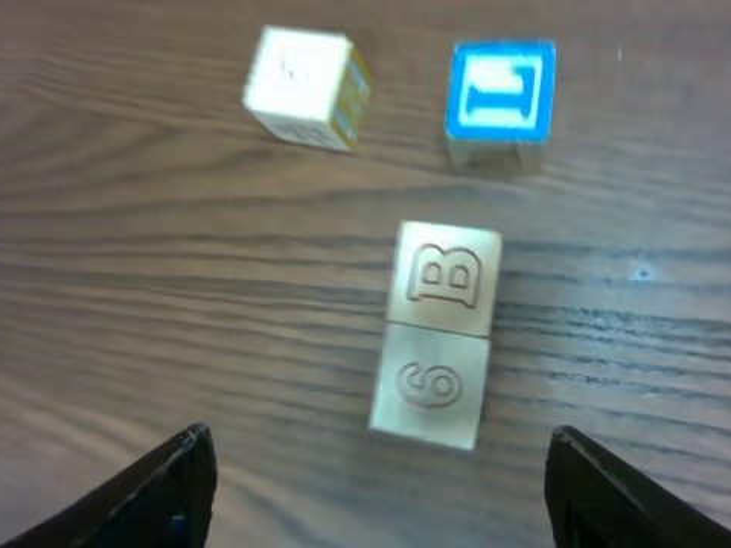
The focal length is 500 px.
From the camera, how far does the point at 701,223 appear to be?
0.15 metres

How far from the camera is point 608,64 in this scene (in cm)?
16.5

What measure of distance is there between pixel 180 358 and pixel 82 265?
0.06m

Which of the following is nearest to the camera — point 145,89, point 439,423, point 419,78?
point 439,423

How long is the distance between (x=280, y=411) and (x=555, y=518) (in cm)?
10.9

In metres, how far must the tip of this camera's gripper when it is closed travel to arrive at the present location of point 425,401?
0.04

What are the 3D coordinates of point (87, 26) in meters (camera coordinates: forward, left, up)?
(0.230, 0.129, 0.115)

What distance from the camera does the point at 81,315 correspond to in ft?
0.68

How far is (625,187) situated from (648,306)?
39 mm

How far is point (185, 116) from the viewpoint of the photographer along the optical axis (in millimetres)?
207

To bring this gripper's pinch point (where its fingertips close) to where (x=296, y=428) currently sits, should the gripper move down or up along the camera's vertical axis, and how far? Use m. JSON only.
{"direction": "down", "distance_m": 0.020}

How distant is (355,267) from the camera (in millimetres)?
178

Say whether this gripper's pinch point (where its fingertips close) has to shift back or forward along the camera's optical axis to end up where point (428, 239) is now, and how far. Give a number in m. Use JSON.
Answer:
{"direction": "forward", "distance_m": 0.048}

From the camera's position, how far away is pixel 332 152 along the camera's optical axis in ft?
0.61

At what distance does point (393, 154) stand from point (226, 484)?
0.441ft

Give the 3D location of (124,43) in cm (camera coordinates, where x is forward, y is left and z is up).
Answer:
(22.2, 10.8, 10.4)

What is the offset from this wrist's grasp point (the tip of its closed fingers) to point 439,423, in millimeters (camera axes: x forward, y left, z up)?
(39, -18, -6)

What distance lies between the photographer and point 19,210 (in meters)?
0.22

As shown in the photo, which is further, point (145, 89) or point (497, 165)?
point (145, 89)

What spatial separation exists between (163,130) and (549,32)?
0.16m

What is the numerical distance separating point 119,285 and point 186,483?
0.14m

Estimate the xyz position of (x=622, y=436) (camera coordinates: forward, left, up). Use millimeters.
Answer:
(148, -78, -49)

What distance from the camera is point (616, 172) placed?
0.523 ft

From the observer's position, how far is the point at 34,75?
234 mm

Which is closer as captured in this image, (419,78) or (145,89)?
(419,78)

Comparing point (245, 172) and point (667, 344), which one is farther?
point (245, 172)

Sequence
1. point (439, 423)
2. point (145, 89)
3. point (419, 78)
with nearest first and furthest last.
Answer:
point (439, 423), point (419, 78), point (145, 89)
